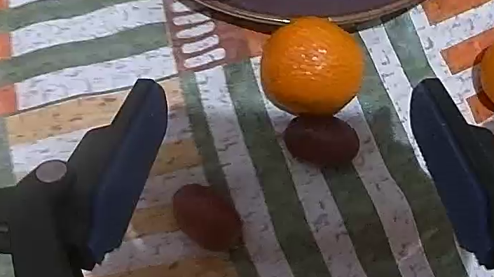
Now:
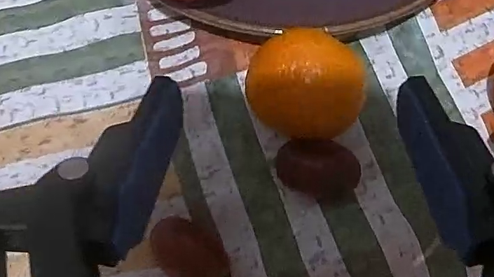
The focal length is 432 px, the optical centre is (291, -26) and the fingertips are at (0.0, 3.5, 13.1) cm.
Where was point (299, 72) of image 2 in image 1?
[306, 58]
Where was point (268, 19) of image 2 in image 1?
[279, 10]
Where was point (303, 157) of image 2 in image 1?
[308, 131]
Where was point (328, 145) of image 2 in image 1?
[330, 120]
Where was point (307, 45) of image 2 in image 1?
[314, 33]
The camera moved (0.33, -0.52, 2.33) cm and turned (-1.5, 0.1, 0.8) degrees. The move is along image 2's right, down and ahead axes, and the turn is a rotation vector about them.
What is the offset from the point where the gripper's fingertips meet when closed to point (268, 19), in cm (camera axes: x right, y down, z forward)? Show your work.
Same point in image 1: (279, 10)
Lens distortion: small
Without the rotation = (279, 10) rotated by (1.5, -0.1, -0.8) degrees = (279, -1)
Shift in y = -1 - 19 = -20 px
Pixels from centre = -1 - (-26) = 25 px
Depth = (focal length · move down - pixels from centre · move ahead) / shift = (432 · (-0.52) - 25 · 2.33) / (-20) = (-224.64 - 58.25) / (-20) = -282.89 / (-20) = 14.1 cm
Right of the camera = (x - centre x) · depth / focal length = (268 - 291) · 14.1 / 432 = -0.8 cm
Down from the camera = (y - centre y) · depth / focal length = (19 - (-26)) · 14.1 / 432 = 1.5 cm
Offset = (right, down, depth) - fingertips = (-0.8, 1.5, 14.1) - (0.0, 3.5, 13.1) = (-0.8, -2.0, 1.0) cm
Between the fingers? no
